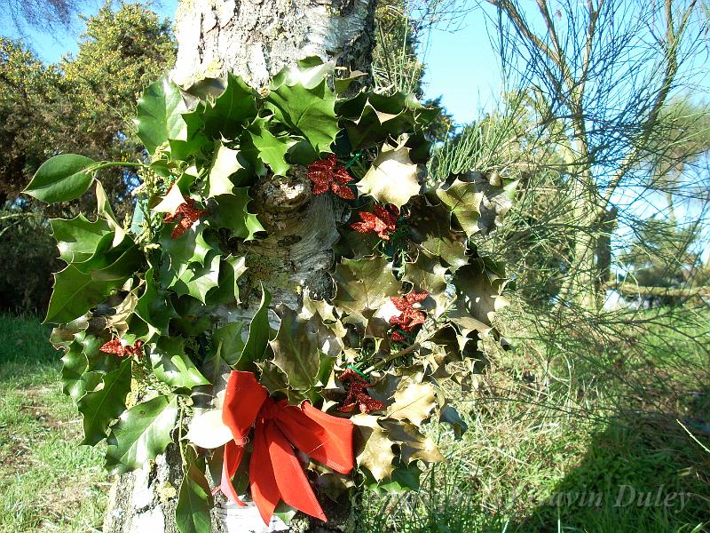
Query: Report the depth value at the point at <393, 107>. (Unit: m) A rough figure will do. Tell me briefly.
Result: 0.66m, roughly.
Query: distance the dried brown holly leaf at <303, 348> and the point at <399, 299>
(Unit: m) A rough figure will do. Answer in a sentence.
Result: My estimate is 0.09m.
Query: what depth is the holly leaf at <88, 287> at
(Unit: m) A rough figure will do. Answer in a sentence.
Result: It's about 0.61m away.
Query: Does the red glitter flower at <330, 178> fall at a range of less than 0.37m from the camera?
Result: No.
